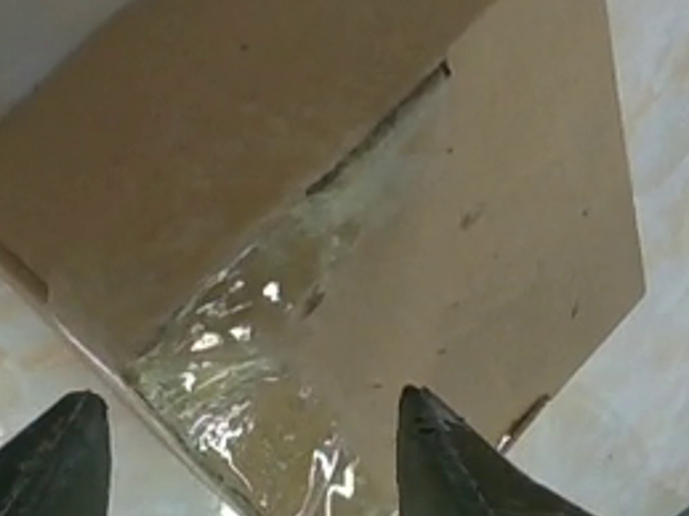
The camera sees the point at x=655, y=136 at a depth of 0.350 m.
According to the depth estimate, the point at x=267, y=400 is 0.167 m from the camera.
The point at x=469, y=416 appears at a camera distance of 0.217 m.
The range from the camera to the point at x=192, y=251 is 0.150 m.
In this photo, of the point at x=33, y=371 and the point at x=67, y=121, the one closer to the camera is the point at x=67, y=121.
